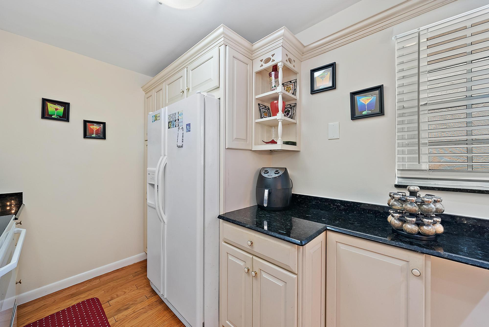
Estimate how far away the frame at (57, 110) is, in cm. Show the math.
Edge pixels: (41, 108), (69, 111)
Physical size: about 28.1 cm
Size in the image = sqrt((69 - 41)^2 + (111 - 108)^2) = 28 px
Focal length: about 190 px
Distance = focal length * physical size / size in the image = 190 * 28.1 / 28 = 190.7 cm
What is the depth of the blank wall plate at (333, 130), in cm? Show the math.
Edge pixels: (333, 122), (333, 139)
Physical size: about 12.4 cm
Size in the image = 139 - 122 = 17 px
Distance = focal length * physical size / size in the image = 190 * 12.4 / 17 = 138.6 cm
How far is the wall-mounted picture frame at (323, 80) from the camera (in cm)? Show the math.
Edge pixels: (335, 62), (310, 94)
Physical size: about 30.9 cm
Size in the image = sqrt((335 - 310)^2 + (94 - 62)^2) = 41 px
Distance = focal length * physical size / size in the image = 190 * 30.9 / 41 = 143.2 cm
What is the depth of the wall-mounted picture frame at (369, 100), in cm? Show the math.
Edge pixels: (382, 84), (351, 119)
Physical size: about 31.3 cm
Size in the image = sqrt((382 - 351)^2 + (119 - 84)^2) = 47 px
Distance = focal length * physical size / size in the image = 190 * 31.3 / 47 = 126.5 cm
